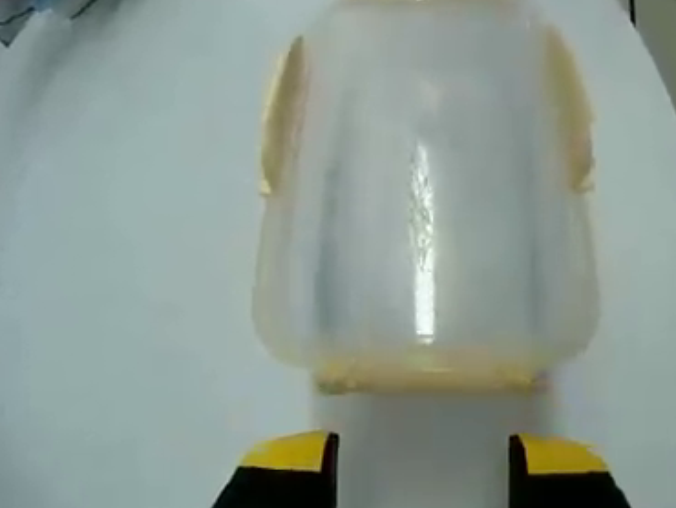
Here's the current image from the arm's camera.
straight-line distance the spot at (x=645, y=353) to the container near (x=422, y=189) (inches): 5.8
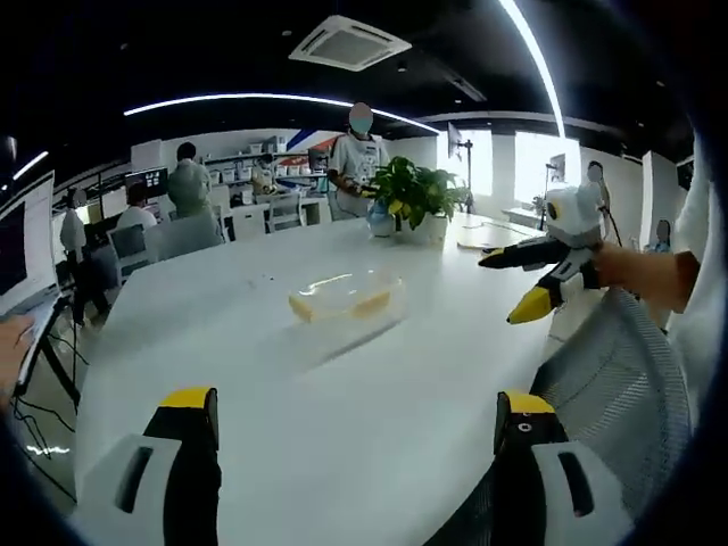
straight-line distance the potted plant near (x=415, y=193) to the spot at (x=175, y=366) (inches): 33.0
